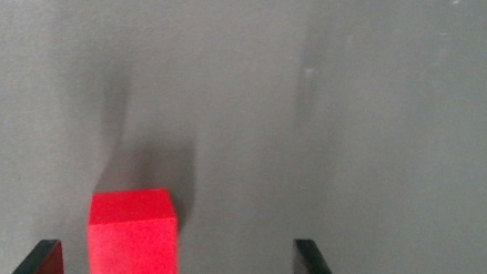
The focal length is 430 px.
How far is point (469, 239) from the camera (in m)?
0.240
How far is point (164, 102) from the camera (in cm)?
19.7
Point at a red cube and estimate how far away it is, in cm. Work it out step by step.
Position in the image: (131, 222)
Endpoints: (89, 249), (177, 243)
Span in pixels = sqrt((177 - 89)^2 + (249 - 243)^2) = 88 px
Physical span: about 3.3 cm
Distance = focal length * physical span / span in pixels = 430 * 3.3 / 88 = 16.1 cm
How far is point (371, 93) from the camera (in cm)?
21.5
